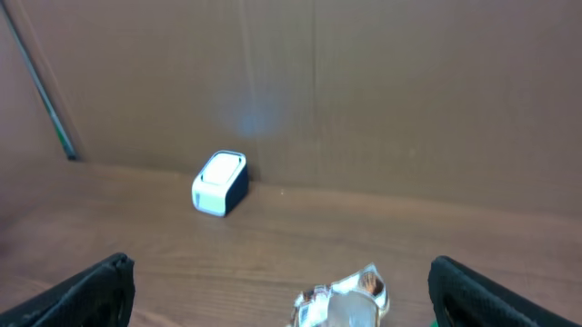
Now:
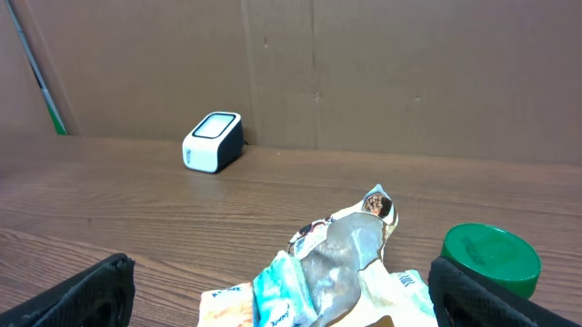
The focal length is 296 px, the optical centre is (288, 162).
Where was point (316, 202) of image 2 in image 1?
[317, 255]
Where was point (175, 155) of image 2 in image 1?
[185, 193]
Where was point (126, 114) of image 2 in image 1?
[134, 145]
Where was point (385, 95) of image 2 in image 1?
[382, 145]
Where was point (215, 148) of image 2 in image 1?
[223, 194]
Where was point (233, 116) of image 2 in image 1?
[238, 158]
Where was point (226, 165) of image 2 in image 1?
[234, 207]
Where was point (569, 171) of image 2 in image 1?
[551, 222]
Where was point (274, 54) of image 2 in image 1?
[277, 102]
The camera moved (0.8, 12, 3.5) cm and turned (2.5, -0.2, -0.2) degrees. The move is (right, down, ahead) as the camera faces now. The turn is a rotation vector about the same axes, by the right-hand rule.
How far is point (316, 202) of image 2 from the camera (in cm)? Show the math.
Match in image 1: (317, 255)
Lens distortion: small
With the camera's turn undone = (317, 255) rotated by (-2.5, 0.2, 0.2) degrees = (318, 270)
Shift in y = 270 − 202 = 68 px
Pixels from centre = 270 − 162 = 108 px
Depth = (focal length × move down − pixels from centre × move ahead) ÷ shift = (296 × 12 − 108 × 3.5) ÷ 68 = (3552 − 378) ÷ 68 = 3174 ÷ 68 = 46.7 cm
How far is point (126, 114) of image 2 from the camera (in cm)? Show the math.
Match in image 1: (134, 145)
Lens distortion: small
With the camera's turn undone = (134, 145) rotated by (-2.5, 0.2, 0.2) degrees = (136, 157)
Shift in y = 157 − 114 = 43 px
Pixels from centre = 157 − 162 = -5 px
Depth = (focal length × move down − pixels from centre × move ahead) ÷ shift = (296 × 12 − (-5) × 3.5) ÷ 43 = (3552 − (-17.5)) ÷ 43 = 3569.5 ÷ 43 = 83.0 cm
